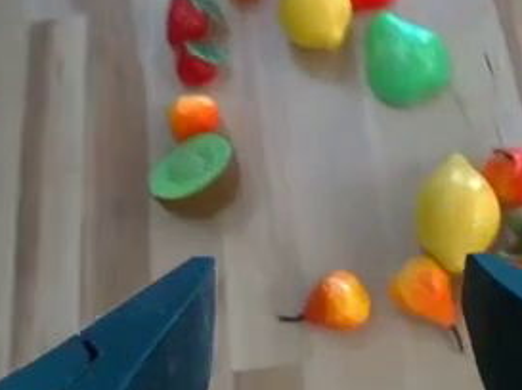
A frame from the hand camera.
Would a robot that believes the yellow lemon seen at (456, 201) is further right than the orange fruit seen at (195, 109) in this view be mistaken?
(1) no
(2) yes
1

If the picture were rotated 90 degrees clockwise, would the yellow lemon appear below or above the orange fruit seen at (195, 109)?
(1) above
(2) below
2

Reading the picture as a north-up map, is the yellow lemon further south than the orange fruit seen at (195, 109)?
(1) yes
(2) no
1

